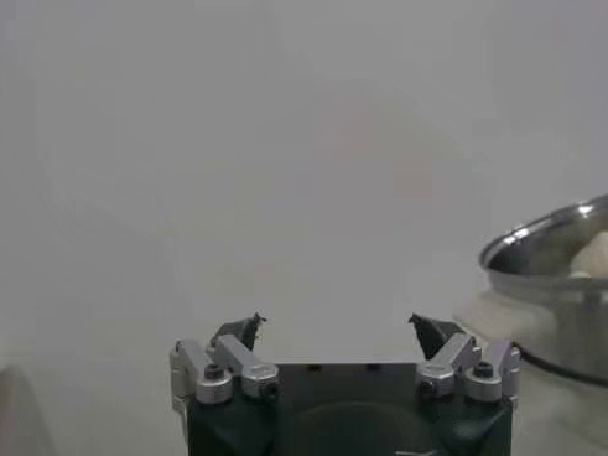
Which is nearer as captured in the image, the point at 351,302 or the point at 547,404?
the point at 547,404

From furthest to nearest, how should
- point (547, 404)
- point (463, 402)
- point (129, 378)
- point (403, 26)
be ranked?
point (129, 378), point (403, 26), point (547, 404), point (463, 402)

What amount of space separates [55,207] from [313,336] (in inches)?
17.51

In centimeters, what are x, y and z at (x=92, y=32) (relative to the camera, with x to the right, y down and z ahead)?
(-31.1, -28.6, 60.3)

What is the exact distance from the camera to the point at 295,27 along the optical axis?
60.2 cm

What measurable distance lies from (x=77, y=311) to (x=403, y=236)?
523 millimetres

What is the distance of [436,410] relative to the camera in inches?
5.59

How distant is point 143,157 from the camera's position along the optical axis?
0.620m

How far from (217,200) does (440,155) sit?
34.9cm

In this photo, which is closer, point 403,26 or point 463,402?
point 463,402

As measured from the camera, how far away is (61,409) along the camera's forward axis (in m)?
0.659

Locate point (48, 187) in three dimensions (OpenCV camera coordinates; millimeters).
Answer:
(-386, -61, 624)

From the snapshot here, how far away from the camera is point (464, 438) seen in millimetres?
127

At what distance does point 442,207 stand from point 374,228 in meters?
0.112

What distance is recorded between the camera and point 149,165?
62.1 cm

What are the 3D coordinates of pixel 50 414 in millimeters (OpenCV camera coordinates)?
(-409, 300, 660)

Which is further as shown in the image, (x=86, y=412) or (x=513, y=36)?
(x=86, y=412)

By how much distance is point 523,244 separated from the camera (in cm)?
41.5

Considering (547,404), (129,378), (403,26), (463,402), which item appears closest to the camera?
(463,402)

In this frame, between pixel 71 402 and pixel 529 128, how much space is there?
843 millimetres

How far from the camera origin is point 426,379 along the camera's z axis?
15.3 centimetres

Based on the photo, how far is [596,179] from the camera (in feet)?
2.048

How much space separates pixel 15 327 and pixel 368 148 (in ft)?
2.024
